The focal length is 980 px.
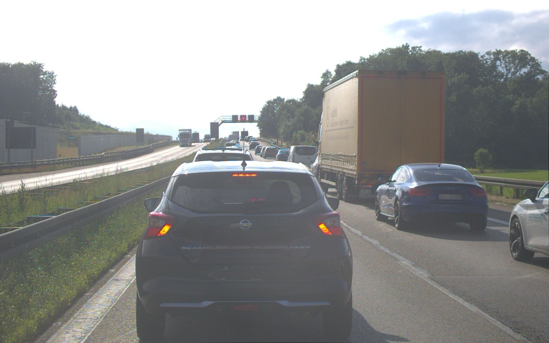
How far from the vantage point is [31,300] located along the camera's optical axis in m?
8.73

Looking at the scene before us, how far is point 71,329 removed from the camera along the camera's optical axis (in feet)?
28.1

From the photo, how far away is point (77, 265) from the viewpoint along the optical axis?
1183 centimetres

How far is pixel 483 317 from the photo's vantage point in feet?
30.5

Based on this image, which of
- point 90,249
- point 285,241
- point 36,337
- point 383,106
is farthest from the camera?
point 383,106

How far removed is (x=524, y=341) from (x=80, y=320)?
13.1ft

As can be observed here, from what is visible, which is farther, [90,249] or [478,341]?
[90,249]

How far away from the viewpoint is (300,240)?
25.0 ft

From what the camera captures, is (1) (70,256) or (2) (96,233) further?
(2) (96,233)

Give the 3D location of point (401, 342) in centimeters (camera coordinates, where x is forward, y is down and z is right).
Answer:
(789, 140, 104)

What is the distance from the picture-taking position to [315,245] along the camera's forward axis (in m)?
7.56

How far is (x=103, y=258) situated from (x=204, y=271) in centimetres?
584

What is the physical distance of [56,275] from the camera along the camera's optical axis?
10773mm

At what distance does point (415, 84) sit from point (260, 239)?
21.6 m

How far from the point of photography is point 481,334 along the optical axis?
837 cm

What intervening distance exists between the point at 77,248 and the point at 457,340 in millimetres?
6176

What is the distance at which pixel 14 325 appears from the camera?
8.06 metres

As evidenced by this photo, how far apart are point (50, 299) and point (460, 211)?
11.4 metres

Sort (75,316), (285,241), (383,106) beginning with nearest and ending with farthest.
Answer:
1. (285,241)
2. (75,316)
3. (383,106)

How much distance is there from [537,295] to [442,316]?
6.28ft

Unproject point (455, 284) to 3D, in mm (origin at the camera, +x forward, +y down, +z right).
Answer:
(11656, 1374, 2170)

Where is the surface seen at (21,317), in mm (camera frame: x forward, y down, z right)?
(8263, 1250, -2118)

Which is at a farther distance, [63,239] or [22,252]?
[63,239]
